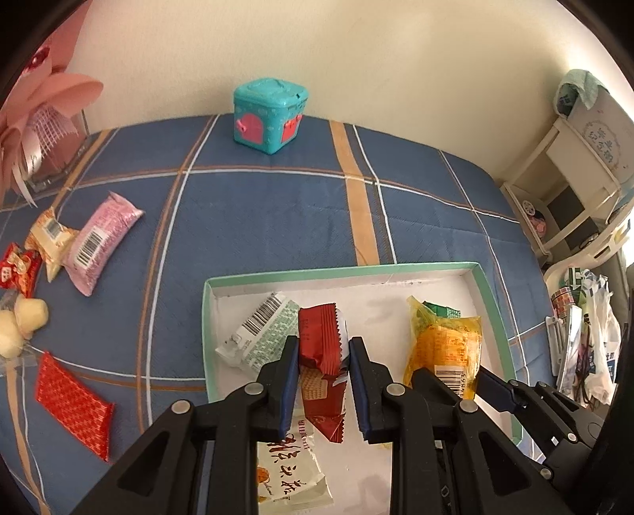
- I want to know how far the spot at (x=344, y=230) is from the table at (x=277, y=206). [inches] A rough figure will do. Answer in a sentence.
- Between the spot at (x=344, y=230) and the table at (x=277, y=206), the distance is 3 in.
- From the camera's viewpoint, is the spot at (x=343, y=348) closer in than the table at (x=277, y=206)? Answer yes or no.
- Yes.
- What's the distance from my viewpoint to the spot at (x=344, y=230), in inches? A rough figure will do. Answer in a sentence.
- The distance between the lens and the spot at (x=344, y=230) is 10 in.
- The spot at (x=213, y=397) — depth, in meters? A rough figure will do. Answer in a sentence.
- The spot at (x=213, y=397) has a depth from the camera of 0.14 m.
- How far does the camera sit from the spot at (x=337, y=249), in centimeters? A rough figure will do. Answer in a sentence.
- The camera is separated from the spot at (x=337, y=249) by 24 cm.
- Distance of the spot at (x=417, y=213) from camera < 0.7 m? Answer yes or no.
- Yes.
